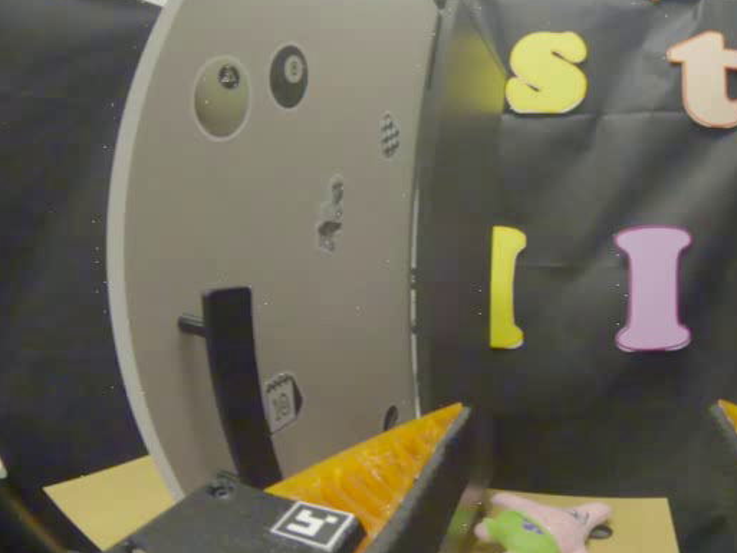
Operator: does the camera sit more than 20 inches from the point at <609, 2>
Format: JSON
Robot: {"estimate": true}
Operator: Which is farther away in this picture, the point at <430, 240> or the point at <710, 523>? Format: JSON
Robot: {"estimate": "point at <710, 523>"}
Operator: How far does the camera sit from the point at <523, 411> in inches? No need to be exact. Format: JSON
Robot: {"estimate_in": 40}
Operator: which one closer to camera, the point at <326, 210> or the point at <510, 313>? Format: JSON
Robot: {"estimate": "point at <326, 210>"}
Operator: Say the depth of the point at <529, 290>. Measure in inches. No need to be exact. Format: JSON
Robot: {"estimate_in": 39}
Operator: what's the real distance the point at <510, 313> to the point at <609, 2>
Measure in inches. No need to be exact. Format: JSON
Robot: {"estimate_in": 36}
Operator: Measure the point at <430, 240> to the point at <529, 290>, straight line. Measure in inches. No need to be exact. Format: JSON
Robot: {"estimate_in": 22}
